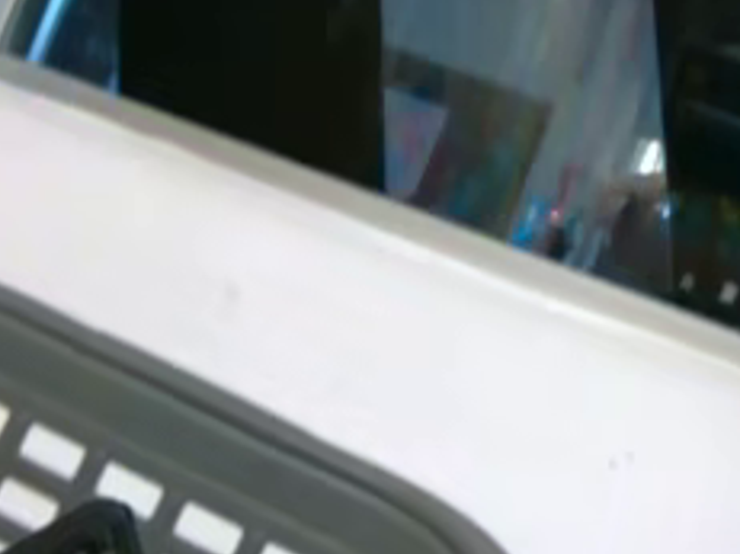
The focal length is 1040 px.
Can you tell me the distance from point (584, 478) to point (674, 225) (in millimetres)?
178

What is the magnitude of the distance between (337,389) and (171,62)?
0.272m

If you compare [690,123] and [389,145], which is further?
[389,145]

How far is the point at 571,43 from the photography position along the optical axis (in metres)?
0.702

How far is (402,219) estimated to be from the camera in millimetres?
710

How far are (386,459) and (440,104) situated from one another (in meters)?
0.244

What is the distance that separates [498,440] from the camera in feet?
2.198

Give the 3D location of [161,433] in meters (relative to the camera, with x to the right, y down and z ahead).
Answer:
(-0.075, 0.059, 0.419)

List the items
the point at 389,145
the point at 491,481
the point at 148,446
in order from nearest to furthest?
the point at 148,446, the point at 491,481, the point at 389,145

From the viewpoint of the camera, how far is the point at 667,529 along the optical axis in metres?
0.635

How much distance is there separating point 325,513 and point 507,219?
36.6 centimetres

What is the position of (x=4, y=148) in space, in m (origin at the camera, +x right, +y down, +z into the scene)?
(-0.246, -0.090, 0.782)

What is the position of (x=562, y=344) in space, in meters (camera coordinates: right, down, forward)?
(0.123, 0.043, 0.660)

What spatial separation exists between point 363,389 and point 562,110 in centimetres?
23.0

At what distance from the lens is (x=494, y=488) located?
26.35 inches

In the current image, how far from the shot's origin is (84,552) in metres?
0.095

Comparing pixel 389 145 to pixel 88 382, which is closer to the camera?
pixel 88 382

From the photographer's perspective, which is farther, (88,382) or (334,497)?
(88,382)

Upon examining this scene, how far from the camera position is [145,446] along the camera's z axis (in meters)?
0.421

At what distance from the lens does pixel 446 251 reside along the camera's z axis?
27.38 inches

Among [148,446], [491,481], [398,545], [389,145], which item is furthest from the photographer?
[389,145]

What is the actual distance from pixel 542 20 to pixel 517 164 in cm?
10.2

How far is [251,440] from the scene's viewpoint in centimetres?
40.8
